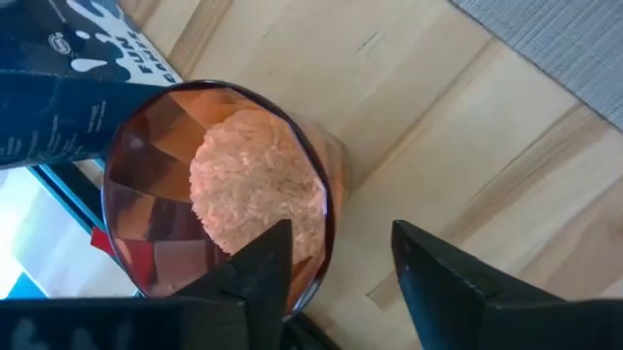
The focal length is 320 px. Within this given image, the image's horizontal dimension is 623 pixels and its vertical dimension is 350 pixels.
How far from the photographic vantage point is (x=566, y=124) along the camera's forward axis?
0.554 feet

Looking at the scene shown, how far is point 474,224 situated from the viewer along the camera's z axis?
0.189 m

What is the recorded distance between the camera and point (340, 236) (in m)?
0.213

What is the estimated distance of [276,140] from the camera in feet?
0.395

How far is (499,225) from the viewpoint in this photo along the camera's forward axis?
18.5 centimetres

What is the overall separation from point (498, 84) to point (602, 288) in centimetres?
12.9

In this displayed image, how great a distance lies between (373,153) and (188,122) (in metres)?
0.116

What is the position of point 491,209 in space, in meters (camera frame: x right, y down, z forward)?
(0.104, 0.019, 0.185)

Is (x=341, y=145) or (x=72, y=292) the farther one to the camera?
(x=72, y=292)

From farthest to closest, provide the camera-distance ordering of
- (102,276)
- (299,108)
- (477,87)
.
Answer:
1. (102,276)
2. (299,108)
3. (477,87)

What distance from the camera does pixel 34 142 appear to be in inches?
5.84

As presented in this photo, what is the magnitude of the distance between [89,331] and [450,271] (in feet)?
0.213

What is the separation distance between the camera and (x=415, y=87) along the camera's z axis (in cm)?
18.6

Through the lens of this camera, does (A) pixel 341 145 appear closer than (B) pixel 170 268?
No

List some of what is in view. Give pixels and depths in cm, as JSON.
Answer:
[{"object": "small orange cup", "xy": [219, 185], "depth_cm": 12.7}]

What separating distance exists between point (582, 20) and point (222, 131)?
187mm

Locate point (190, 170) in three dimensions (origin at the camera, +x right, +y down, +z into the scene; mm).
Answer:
(-52, -3, 131)

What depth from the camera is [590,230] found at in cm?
17.4
